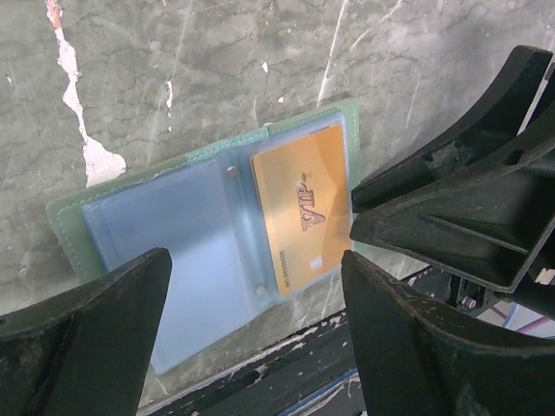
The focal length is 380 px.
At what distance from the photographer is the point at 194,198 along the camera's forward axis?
0.172m

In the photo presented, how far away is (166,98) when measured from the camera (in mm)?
157

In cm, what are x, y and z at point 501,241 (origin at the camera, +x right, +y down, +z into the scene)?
(10.3, 1.6, 17.5)

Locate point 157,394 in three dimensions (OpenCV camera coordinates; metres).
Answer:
(-0.064, 0.100, 0.198)

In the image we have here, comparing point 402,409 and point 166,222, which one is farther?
point 166,222

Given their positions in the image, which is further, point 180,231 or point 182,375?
point 182,375

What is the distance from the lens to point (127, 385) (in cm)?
10.7

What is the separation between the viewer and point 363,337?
0.120 meters

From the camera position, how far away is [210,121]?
171 millimetres

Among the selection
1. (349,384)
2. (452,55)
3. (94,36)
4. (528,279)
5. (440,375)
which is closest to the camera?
(440,375)

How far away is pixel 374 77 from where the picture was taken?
21.9cm

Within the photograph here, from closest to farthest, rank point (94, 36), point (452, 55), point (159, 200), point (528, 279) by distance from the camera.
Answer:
point (94, 36), point (159, 200), point (452, 55), point (528, 279)

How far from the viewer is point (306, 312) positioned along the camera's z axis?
246 millimetres

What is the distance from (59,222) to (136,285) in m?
0.059

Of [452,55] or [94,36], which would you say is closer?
[94,36]

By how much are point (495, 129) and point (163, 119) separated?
168 millimetres

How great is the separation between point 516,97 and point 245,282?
167 millimetres

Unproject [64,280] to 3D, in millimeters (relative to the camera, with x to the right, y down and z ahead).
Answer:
(-89, 30, 154)

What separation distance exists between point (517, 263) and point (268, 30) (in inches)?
6.28

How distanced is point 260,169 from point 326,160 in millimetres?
40

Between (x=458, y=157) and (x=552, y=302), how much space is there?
0.226 metres

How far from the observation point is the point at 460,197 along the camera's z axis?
179 mm

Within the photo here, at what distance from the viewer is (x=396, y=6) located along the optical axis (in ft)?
0.698
